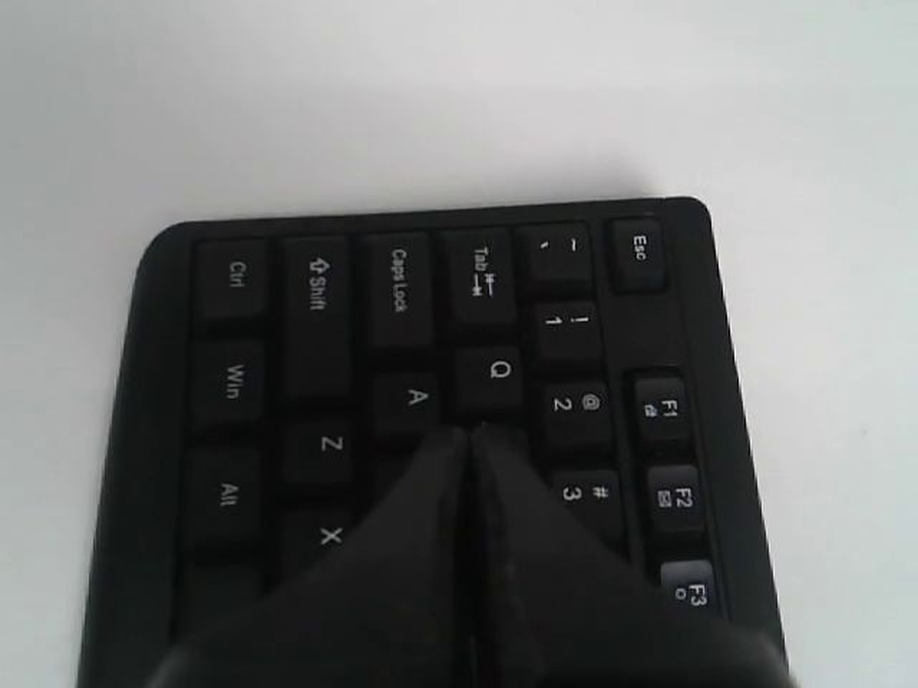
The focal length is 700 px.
Query: Suppose the arm on whichever side of the frame is closer handles the keyboard at 297,347. Is that the left-side arm? Answer in JSON.
Result: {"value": "yes"}
Query: If you were moving the key at 317,300 instead, would you move it left or right, as the camera sees it, to put it dead centre? Answer in JSON.
Result: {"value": "right"}
